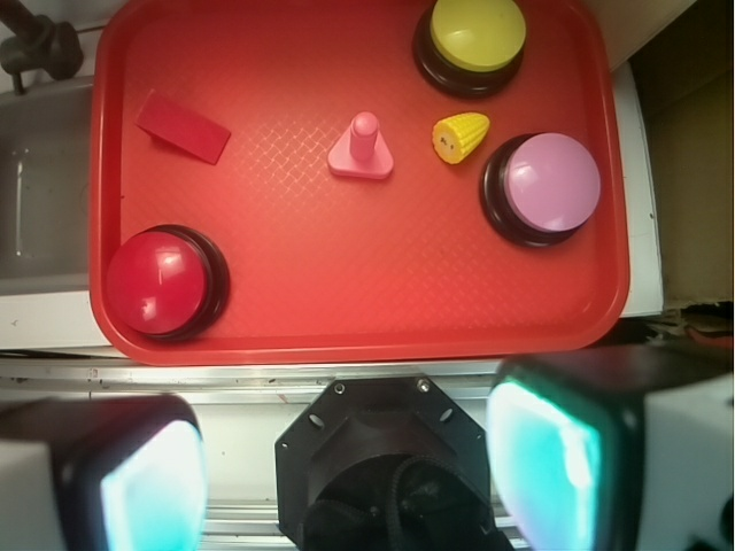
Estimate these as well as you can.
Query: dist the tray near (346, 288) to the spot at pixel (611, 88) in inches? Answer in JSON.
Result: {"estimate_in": 10.9}
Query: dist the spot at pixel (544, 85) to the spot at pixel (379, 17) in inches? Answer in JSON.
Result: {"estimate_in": 5.8}
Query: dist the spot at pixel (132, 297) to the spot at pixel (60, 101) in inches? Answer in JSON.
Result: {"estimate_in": 8.9}
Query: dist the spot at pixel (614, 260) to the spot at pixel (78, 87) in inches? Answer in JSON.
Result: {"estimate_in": 18.9}
